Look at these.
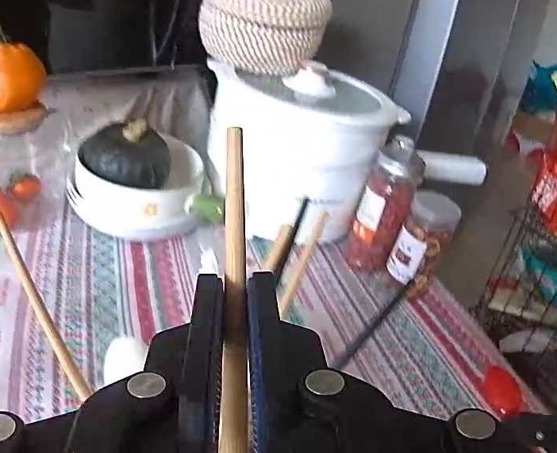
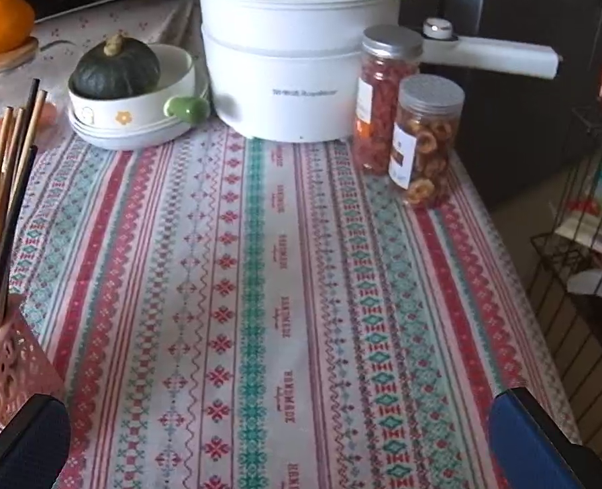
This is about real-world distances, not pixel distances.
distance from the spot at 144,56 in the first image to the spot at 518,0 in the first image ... 0.875 metres
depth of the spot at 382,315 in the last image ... 0.389 metres
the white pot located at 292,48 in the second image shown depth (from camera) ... 0.458 metres
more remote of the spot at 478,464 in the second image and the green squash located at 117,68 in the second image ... the green squash located at 117,68 in the second image
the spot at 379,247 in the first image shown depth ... 0.582 metres
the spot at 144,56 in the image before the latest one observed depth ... 0.693 metres
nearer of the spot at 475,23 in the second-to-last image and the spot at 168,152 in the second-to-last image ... the spot at 168,152 in the second-to-last image
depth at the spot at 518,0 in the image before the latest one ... 0.968 metres
